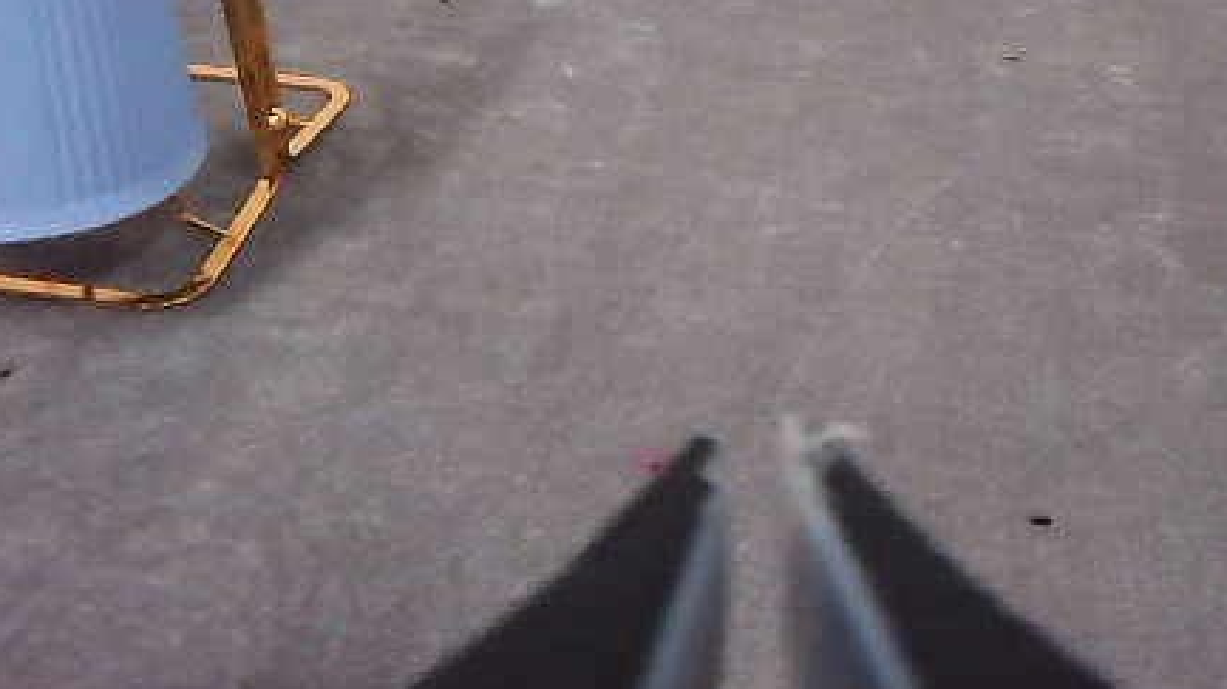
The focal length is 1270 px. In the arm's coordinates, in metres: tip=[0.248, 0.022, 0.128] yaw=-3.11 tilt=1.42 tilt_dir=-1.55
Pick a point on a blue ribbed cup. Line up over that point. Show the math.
Blue ribbed cup: pixel (21, 92)
Where the gripper would land: below the image
Error right in the image ≈ -0.158 m
Error up in the image ≈ 0.148 m
Image right, in the arm's axes = (cos(yaw), sin(yaw)) = (cos(-3.11), sin(-3.11)) = (-1.000, -0.032)
Image up, in the arm's axes = (-sin(yaw), cos(yaw)) = (0.032, -1.000)
Move = error right · image right + error up · image up = -0.158 · (-1.000, -0.032) + 0.148 · (0.032, -1.000) = (0.163, -0.143) m
Target = tip + move = (0.248, 0.022) + (0.163, -0.143) = (0.411, -0.121) m
Distance to move = √(0.163² + (-0.143)²) = 0.217 m
Lined up before the move (within 0.02 m)? 0.217 ≥ 0.02, so no
